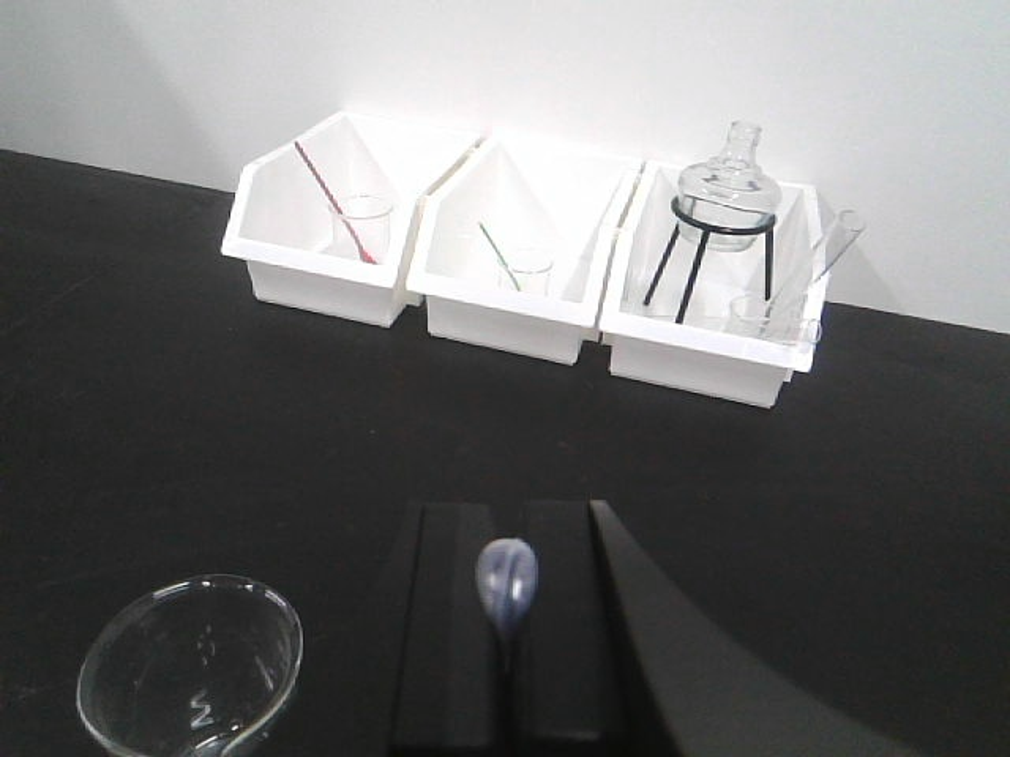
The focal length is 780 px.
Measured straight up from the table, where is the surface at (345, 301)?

About 2.0 centimeters

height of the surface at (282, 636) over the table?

About 8.7 centimeters

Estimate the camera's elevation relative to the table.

About 35.6 centimeters

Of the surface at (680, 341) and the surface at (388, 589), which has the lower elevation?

The surface at (680, 341)

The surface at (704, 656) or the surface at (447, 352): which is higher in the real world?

The surface at (704, 656)

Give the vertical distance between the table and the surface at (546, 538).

About 27.4 centimeters

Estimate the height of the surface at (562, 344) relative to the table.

About 2.0 centimeters

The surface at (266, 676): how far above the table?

About 7.0 centimeters

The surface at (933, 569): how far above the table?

About 0.0 centimeters

